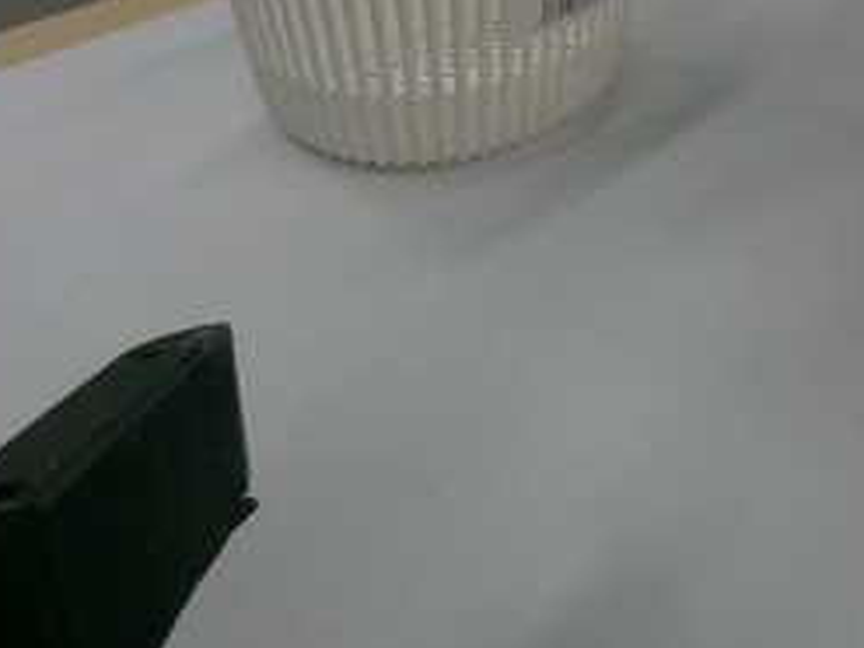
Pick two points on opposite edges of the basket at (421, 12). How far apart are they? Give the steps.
True size ≈ 13.5 cm
Edge pixels: (239, 24), (627, 24)
Apparent size = 627 − 239 = 388 px
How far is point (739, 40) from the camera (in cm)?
34.6
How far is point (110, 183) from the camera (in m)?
0.26
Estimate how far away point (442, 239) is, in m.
0.24
